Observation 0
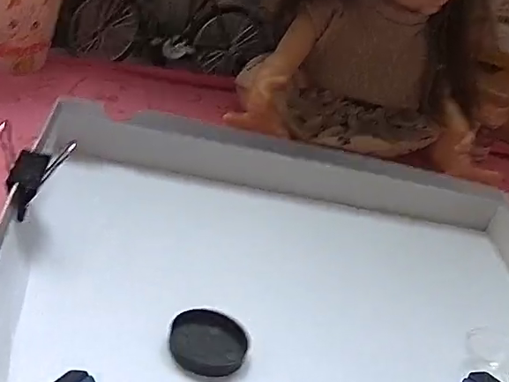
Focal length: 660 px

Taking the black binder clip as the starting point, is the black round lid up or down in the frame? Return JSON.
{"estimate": "down"}
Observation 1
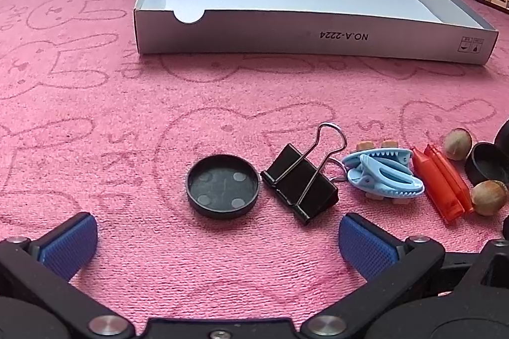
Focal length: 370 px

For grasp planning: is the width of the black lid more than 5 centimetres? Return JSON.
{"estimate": false}
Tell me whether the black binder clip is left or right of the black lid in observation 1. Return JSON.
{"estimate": "right"}
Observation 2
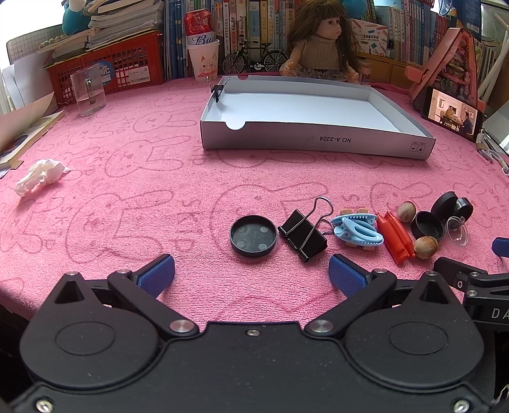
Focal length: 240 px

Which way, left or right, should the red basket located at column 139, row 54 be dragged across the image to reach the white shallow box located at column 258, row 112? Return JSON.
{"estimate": "right"}
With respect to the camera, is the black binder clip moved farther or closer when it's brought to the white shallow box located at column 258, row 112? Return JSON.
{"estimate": "farther"}
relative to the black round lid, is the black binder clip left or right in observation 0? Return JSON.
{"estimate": "left"}
